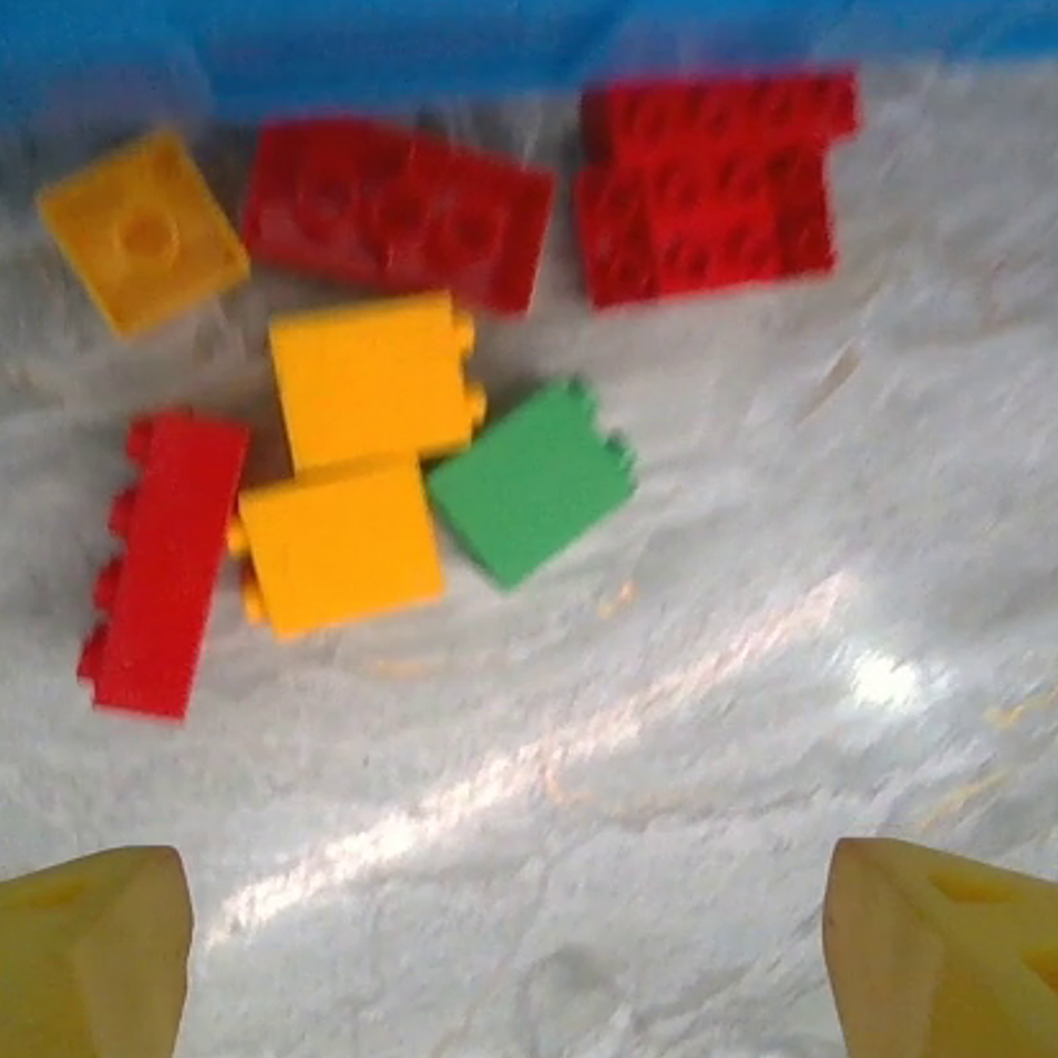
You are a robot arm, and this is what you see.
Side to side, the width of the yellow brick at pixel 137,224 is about 3.2 centimeters.
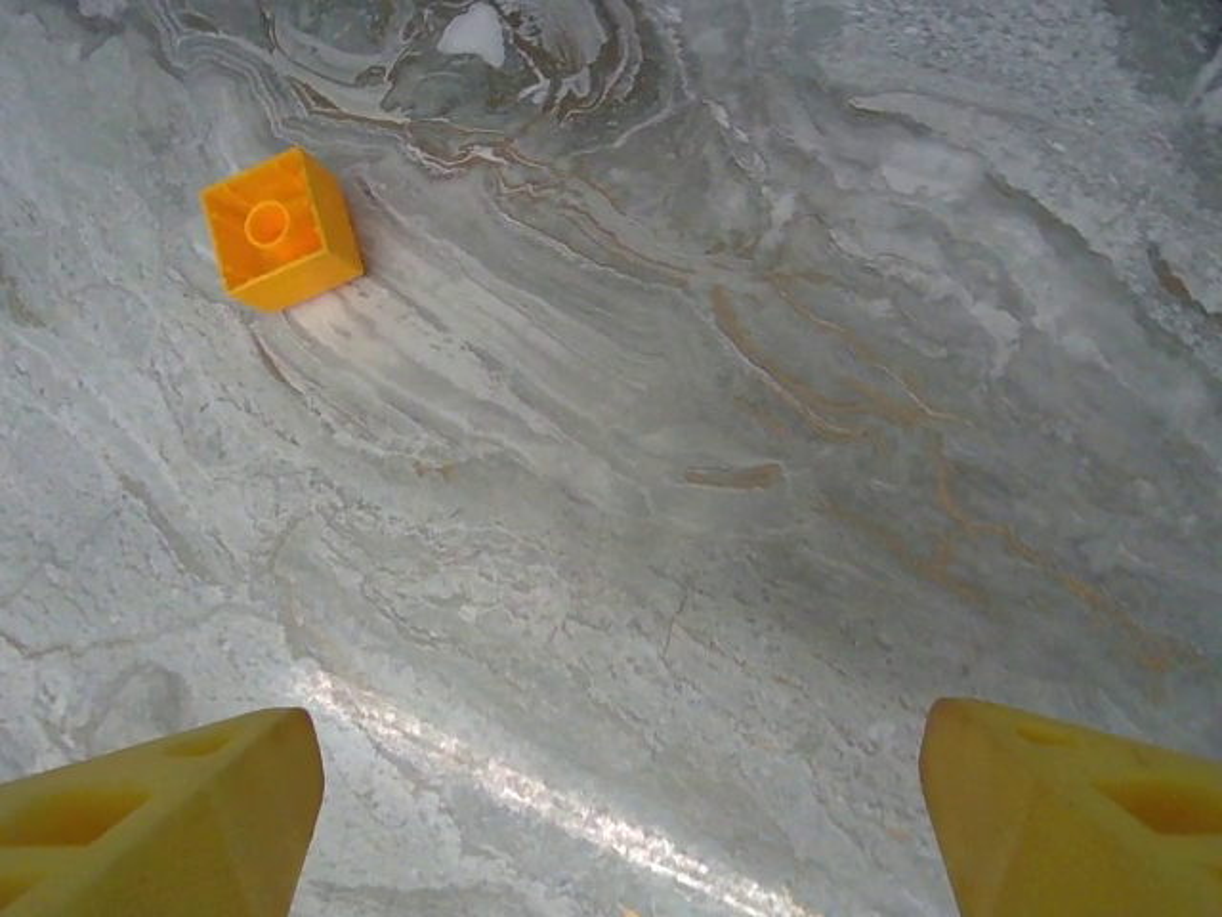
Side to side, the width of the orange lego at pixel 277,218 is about 3.6 centimeters.
